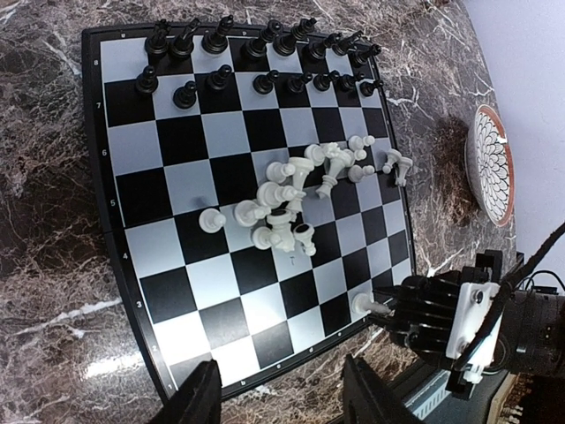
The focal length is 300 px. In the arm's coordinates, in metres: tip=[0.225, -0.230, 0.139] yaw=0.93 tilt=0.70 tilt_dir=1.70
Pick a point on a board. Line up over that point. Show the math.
Board: pixel (207, 296)
Spot straight below the gripper: (192, 304)
Error right in the picture ≈ 0.011 m
Error up in the picture ≈ 0.005 m
Picture right, in the arm's axes = (cos(yaw), sin(yaw)) = (cos(0.93), sin(0.93)) = (0.598, 0.802)
Picture up, in the arm's axes = (-sin(yaw), cos(yaw)) = (-0.802, 0.598)
Move = error right × picture right + error up × picture up = 0.011 × (0.598, 0.802) + 0.005 × (-0.802, 0.598) = (0.003, 0.012) m
New position = tip + move = (0.225, -0.230) + (0.003, 0.012) = (0.228, -0.218) m
Length of the move = √(0.003² + 0.012²) = 0.012 m
Lined up before moving (within 0.02 m)? 0.012 < 0.02, so yes
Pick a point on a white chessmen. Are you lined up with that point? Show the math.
White chessmen: pixel (356, 172)
Spot straight below the gripper: (192, 304)
Error right in the picture ≈ 0.138 m
Error up in the picture ≈ 0.096 m
Picture right, in the arm's axes = (cos(yaw), sin(yaw)) = (cos(0.93), sin(0.93)) = (0.598, 0.802)
Picture up, in the arm's axes = (-sin(yaw), cos(yaw)) = (-0.802, 0.598)
Move = error right × picture right + error up × picture up = 0.138 × (0.598, 0.802) + 0.096 × (-0.802, 0.598) = (0.006, 0.168) m
New position = tip + move = (0.225, -0.230) + (0.006, 0.168) = (0.231, -0.062) m
Length of the move = √(0.006² + 0.168²) = 0.168 m
Lined up (within 0.02 m)? 0.168 ≥ 0.02, so no
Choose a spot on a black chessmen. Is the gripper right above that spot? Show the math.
Black chessmen: pixel (285, 44)
Spot straight below the gripper: (192, 304)
Error right in the picture ≈ 0.068 m
Error up in the picture ≈ 0.195 m
Picture right, in the arm's axes = (cos(yaw), sin(yaw)) = (cos(0.93), sin(0.93)) = (0.598, 0.802)
Picture up, in the arm's axes = (-sin(yaw), cos(yaw)) = (-0.802, 0.598)
Move = error right × picture right + error up × picture up = 0.068 × (0.598, 0.802) + 0.195 × (-0.802, 0.598) = (-0.116, 0.171) m
New position = tip + move = (0.225, -0.230) + (-0.116, 0.171) = (0.109, -0.059) m
Length of the move = √((-0.116)² + 0.171²) = 0.207 m
Lined up (within 0.02 m)? 0.207 ≥ 0.02, so no
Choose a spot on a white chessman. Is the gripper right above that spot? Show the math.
White chessman: pixel (404, 162)
Spot straight below the gripper: (192, 304)
Error right in the picture ≈ 0.203 m
Error up in the picture ≈ 0.110 m
Picture right, in the arm's axes = (cos(yaw), sin(yaw)) = (cos(0.93), sin(0.93)) = (0.598, 0.802)
Picture up, in the arm's axes = (-sin(yaw), cos(yaw)) = (-0.802, 0.598)
Move = error right × picture right + error up × picture up = 0.203 × (0.598, 0.802) + 0.110 × (-0.802, 0.598) = (0.033, 0.229) m
New position = tip + move = (0.225, -0.230) + (0.033, 0.229) = (0.258, -0.001) m
Length of the move = √(0.033² + 0.229²) = 0.231 m
Lined up (within 0.02 m)? 0.231 ≥ 0.02, so no
